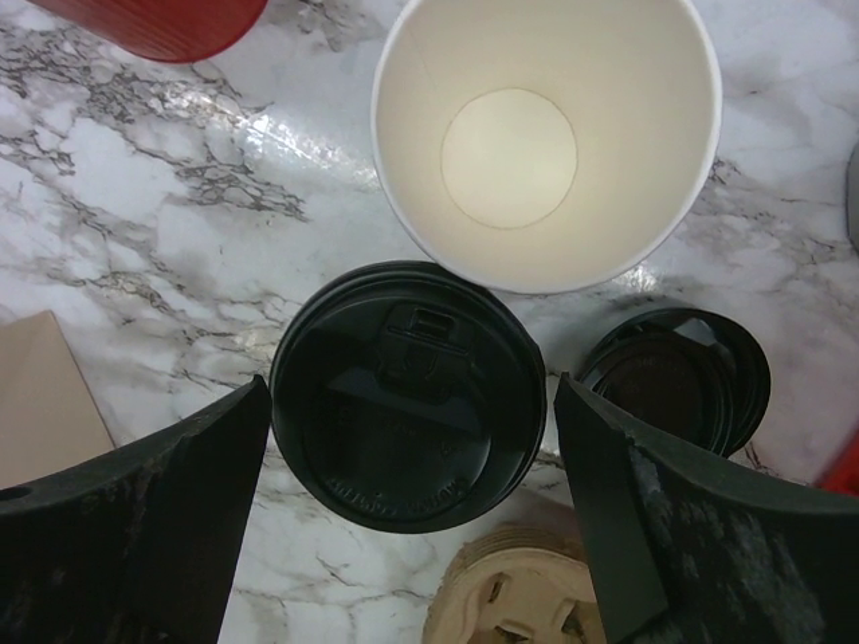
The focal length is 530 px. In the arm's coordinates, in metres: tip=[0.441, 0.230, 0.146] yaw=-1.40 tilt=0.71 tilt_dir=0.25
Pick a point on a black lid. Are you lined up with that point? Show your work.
Black lid: at (410, 396)
Where the gripper would land, going straight down: (411, 393)
Gap right in the image ≈ 0.000 m
Gap up in the image ≈ -0.001 m
Image right, in the arm's axes = (cos(yaw), sin(yaw)) = (cos(-1.40), sin(-1.40)) = (0.170, -0.985)
Image up, in the arm's axes = (-sin(yaw), cos(yaw)) = (0.985, 0.170)
Move = gap right * image right + gap up * image up = 0.000 * (0.170, -0.985) + (-0.001) * (0.985, 0.170) = (-0.001, 0.000) m
Target = tip + move = (0.441, 0.230) + (-0.001, 0.000) = (0.440, 0.230) m
Length of the move = sqrt((-0.001)^2 + 0.000^2) = 0.001 m
Lined up (within 0.02 m)? 0.001 < 0.02, so yes
